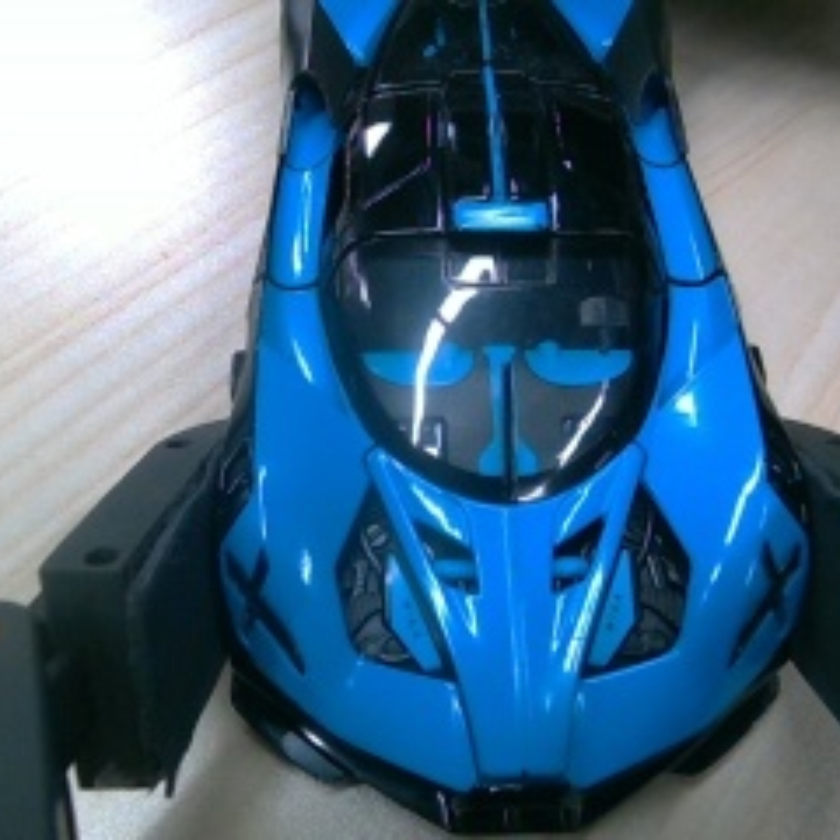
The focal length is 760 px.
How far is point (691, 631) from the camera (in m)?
0.073
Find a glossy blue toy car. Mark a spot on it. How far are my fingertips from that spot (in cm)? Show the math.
Where the fingertips would meet: pixel (488, 470), depth ≈ 11.4 cm
Glossy blue toy car: pixel (512, 561), depth ≈ 7.5 cm
Forward = object depth − fingertip depth = 7.5 − 11.4 = -3.9 cm
Right of the fingertips ≈ -0.1 cm
Down from the fingertips ≈ 0.6 cm
Straight-line distance = √(forward² + right² + down²) = √((-3.9)² + (-0.1)² + 0.6²) = 3.9 cm
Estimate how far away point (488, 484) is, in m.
0.078
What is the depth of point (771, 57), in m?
0.164
